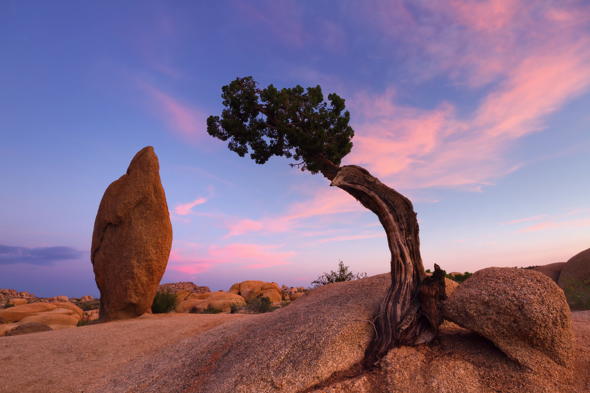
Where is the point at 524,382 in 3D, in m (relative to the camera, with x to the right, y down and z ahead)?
(3.63, 2.93, 4.96)

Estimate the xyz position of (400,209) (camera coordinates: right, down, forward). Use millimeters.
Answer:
(2505, 317, 7449)

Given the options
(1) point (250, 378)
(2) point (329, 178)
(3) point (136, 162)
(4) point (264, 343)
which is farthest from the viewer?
(3) point (136, 162)

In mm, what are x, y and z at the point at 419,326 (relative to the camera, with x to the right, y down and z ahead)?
(2484, 2597, 6250)

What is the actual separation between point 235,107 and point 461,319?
345 inches

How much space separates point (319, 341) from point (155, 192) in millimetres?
10700

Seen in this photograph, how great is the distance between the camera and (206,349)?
7676 millimetres

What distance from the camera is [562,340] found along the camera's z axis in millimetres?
5418

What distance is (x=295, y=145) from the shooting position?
32.8ft

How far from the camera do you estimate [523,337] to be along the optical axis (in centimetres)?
534

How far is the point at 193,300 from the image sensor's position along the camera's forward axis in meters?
22.6

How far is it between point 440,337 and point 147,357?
7.41m

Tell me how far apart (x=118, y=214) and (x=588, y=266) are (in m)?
23.2

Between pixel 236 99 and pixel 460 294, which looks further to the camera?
pixel 236 99

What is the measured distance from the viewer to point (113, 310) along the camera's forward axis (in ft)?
42.8

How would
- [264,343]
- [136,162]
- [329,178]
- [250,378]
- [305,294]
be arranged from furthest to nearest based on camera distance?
[136,162] → [305,294] → [329,178] → [264,343] → [250,378]

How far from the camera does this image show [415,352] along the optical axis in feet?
19.0

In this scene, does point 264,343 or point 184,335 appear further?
point 184,335

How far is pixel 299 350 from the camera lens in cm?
585

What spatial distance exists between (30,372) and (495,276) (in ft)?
36.1

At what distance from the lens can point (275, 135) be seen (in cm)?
1066

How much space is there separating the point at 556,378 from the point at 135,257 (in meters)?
13.3

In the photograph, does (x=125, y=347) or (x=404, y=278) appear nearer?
(x=404, y=278)
